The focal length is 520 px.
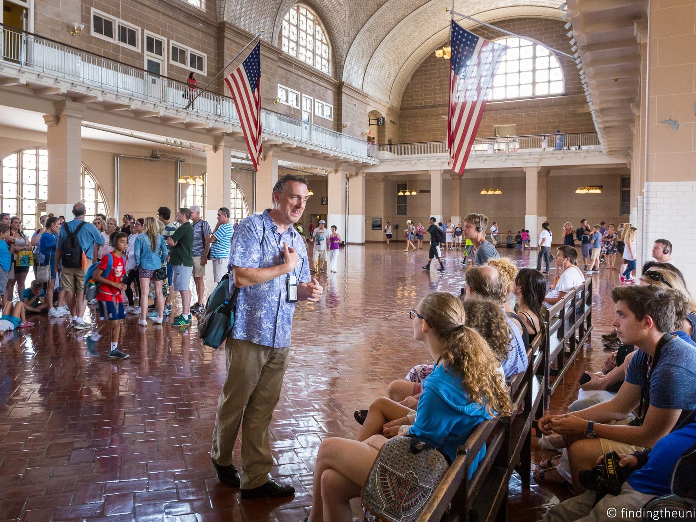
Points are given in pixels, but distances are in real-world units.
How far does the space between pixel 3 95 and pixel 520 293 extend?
14.6 meters

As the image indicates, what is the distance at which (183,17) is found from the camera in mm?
19791

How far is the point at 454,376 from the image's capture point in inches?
77.3

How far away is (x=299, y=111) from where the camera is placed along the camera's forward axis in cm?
2626

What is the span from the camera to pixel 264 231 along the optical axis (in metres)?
2.78

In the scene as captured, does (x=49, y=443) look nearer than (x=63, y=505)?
No

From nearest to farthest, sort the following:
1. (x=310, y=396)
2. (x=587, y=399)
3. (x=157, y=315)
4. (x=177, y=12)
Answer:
(x=587, y=399) → (x=310, y=396) → (x=157, y=315) → (x=177, y=12)

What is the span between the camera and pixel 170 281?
8.22 meters

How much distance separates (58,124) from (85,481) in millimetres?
14593

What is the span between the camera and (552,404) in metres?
4.18

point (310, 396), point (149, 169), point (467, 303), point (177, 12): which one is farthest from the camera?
point (149, 169)

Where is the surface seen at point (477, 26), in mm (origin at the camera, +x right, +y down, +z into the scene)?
(7751, -14060, 31215)

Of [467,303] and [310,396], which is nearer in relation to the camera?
[467,303]

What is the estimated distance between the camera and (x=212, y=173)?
20.3 meters

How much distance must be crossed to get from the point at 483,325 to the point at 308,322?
532cm

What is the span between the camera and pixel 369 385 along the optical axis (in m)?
4.68

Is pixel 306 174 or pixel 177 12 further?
pixel 306 174

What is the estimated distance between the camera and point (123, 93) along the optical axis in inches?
592

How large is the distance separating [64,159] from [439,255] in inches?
437

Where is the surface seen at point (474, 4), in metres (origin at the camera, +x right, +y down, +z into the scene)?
(7.04, -14.27, 28.97)

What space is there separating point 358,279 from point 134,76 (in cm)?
1012

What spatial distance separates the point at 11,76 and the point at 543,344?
1385 cm

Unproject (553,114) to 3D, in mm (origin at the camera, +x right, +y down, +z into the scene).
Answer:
(12382, -8841, 31236)
